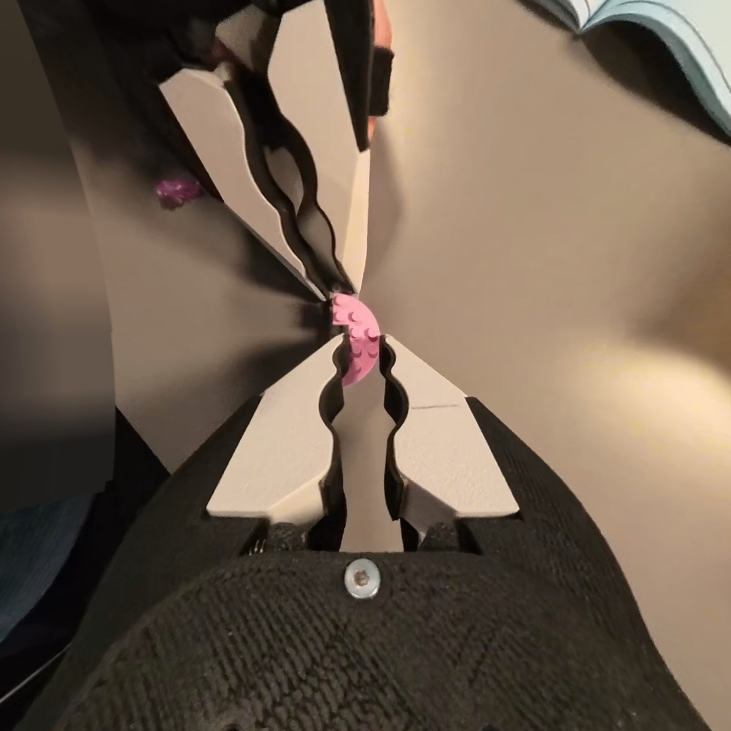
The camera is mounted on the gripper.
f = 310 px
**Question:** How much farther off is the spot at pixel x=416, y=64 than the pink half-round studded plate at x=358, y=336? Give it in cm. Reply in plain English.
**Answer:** Estimated 2.4 cm.

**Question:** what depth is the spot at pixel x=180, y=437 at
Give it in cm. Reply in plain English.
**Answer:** Roughly 17.8 cm from the viewpoint.

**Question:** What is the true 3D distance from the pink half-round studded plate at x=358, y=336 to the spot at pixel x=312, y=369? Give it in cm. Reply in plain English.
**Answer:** Estimated: 4.8 cm.

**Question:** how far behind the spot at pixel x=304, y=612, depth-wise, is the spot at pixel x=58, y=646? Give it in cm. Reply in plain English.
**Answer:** Around 26.4 cm deeper.

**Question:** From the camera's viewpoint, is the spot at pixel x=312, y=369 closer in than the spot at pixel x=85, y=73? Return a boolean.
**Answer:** True

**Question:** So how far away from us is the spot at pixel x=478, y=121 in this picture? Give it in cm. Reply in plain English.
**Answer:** Approximately 16.9 cm.

